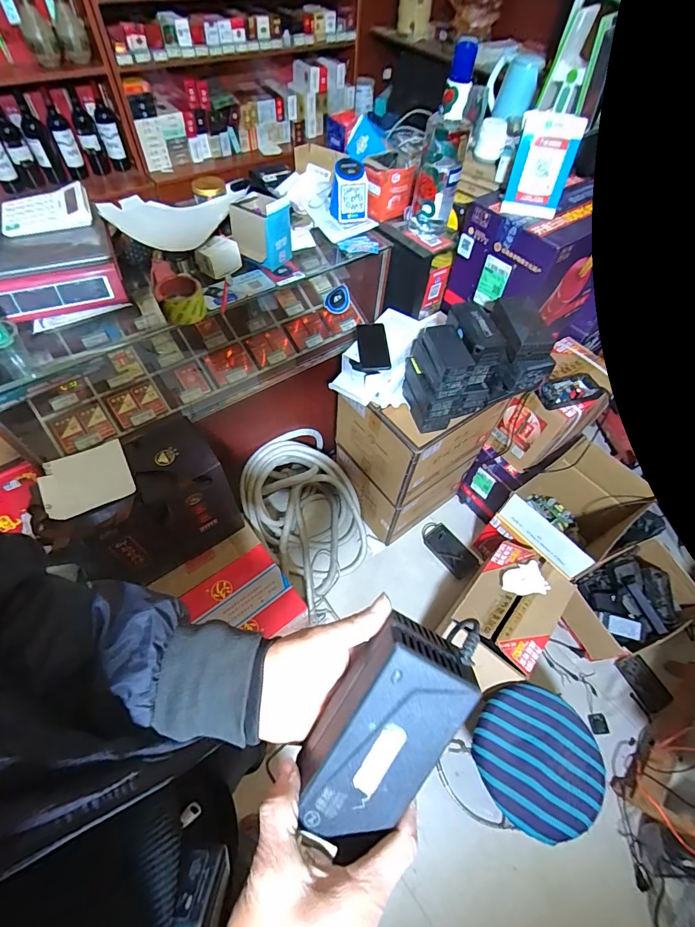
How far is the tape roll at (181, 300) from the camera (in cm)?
84.1
